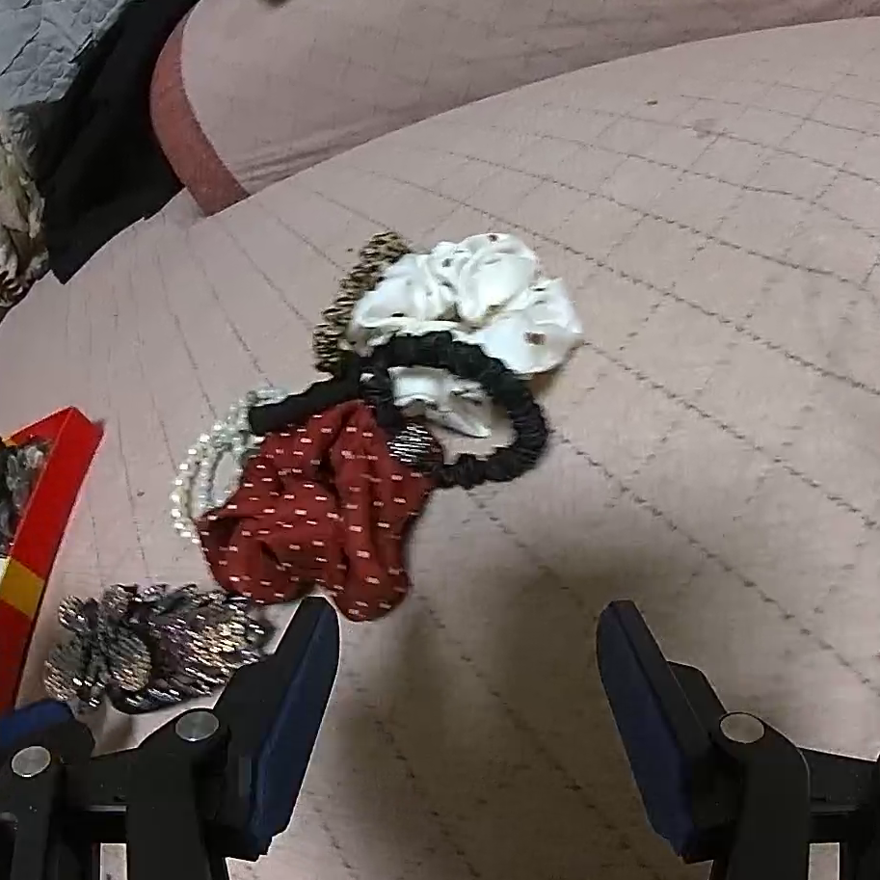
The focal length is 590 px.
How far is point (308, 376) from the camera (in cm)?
27.1
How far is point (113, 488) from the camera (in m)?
0.30
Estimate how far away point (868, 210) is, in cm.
17.8
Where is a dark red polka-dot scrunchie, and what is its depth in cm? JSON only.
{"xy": [323, 507], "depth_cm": 18.5}
